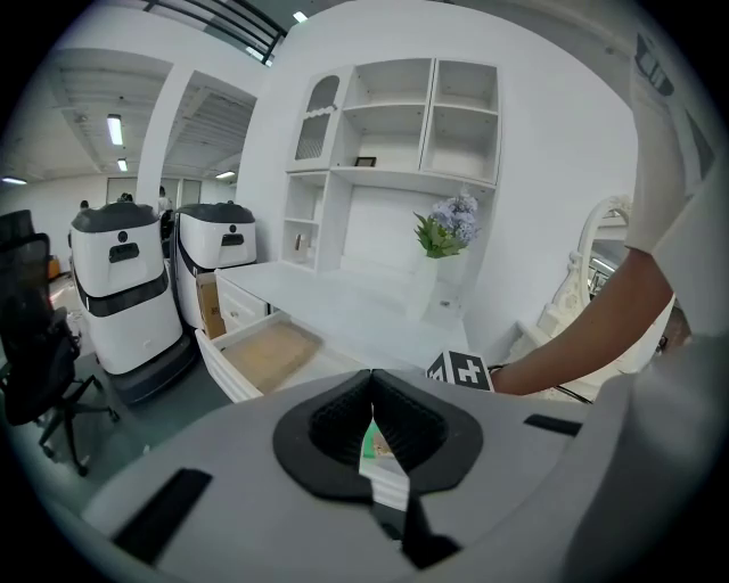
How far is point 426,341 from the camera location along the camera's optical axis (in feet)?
1.489

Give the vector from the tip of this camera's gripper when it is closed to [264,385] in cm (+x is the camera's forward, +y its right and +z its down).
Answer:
(20.2, -23.0, 15.7)

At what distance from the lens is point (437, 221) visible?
0.397 meters

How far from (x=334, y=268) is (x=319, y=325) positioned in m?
0.606

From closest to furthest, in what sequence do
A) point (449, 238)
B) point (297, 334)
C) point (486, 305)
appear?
1. point (449, 238)
2. point (297, 334)
3. point (486, 305)

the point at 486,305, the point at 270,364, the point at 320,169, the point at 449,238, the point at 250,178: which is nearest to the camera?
the point at 270,364

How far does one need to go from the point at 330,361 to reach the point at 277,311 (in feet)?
0.795

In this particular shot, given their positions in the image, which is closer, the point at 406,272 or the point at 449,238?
the point at 449,238

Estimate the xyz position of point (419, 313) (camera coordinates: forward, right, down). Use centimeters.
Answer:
(54.7, 17.1, 8.2)

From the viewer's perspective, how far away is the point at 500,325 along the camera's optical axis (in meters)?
0.778

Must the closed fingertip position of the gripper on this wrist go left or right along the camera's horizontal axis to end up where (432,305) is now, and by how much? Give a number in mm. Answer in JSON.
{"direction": "right", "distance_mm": 268}

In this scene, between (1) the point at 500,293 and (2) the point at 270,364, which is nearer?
(2) the point at 270,364

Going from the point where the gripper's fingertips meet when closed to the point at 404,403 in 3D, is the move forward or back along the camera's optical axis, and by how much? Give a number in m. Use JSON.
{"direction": "back", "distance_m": 0.040}

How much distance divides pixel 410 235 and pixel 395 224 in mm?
99

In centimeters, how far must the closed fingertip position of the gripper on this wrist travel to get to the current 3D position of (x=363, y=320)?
39.4

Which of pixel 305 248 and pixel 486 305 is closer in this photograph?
pixel 486 305

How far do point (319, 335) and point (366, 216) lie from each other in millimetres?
714

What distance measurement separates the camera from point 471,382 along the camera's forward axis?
16.4 cm

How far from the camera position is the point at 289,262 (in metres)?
0.926

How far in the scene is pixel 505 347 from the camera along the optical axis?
0.784 metres

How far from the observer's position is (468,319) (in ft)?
2.753

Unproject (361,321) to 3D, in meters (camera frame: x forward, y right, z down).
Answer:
(0.496, -0.017, 0.097)

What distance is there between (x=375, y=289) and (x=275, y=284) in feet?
1.395

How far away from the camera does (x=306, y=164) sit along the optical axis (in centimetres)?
72.7

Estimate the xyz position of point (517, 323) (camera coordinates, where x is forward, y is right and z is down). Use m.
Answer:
(0.730, 0.793, 0.187)

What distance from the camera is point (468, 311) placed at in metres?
0.833
